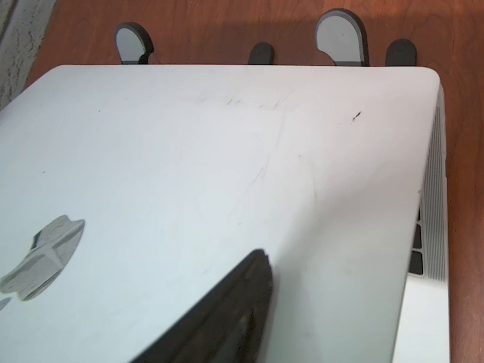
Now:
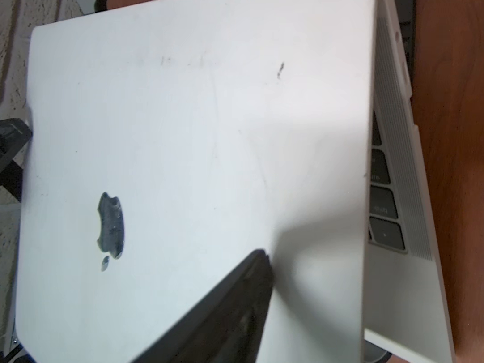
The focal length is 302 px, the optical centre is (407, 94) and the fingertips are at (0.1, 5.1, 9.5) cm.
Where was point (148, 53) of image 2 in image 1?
[214, 96]
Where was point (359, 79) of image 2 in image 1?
[424, 130]
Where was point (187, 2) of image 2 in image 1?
[272, 70]
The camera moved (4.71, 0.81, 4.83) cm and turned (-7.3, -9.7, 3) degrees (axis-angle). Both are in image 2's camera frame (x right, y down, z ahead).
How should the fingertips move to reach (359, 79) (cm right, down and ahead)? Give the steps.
Match in image 1: (424, 130)
Lens distortion: small
With the camera's turn undone = (424, 130) rotated by (7.3, 9.7, -3) degrees = (477, 89)
Disparity in x = 477 - 359 = 118 px
Pixels from centre = 477 - 407 = 70 px
Depth = (focal length * move right - pixels from centre * move ahead) / disparity = (302 * 4.71 - 70 * 4.83) / 118 = (1422.42 - 338.1) / 118 = 1084.32 / 118 = 9.2 cm
Right of the camera = (x - centre x) * depth / focal length = (359 - 407) * 9.2 / 302 = -1.5 cm
Down from the camera = (y - centre y) * depth / focal length = (79 - 94) * 9.2 / 302 = -0.5 cm
From the fingertips = (right, down, depth) - fingertips = (-1.5, -0.5, 9.2) - (0.1, 5.1, 9.5) = (-1.6, -5.6, -0.3) cm
Is that point where the fingertips would close? no
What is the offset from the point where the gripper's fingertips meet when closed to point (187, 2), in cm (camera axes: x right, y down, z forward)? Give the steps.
Match in image 1: (272, 70)
Lens distortion: small
With the camera's turn undone = (272, 70) rotated by (7.3, 9.7, -3) degrees = (326, 39)
Disparity in x = 326 - 187 = 139 px
Pixels from centre = 326 - 407 = -81 px
Depth = (focal length * move right - pixels from centre * move ahead) / disparity = (302 * 4.71 - (-81) * 4.83) / 139 = (1422.42 - (-391.23)) / 139 = 1813.65 / 139 = 13.0 cm
Right of the camera: about -9.5 cm
Down from the camera: about -3.7 cm
From the fingertips = (right, down, depth) - fingertips = (-9.5, -3.7, 13.0) - (0.1, 5.1, 9.5) = (-9.6, -8.8, 3.5) cm
Is that point where the fingertips would close? no
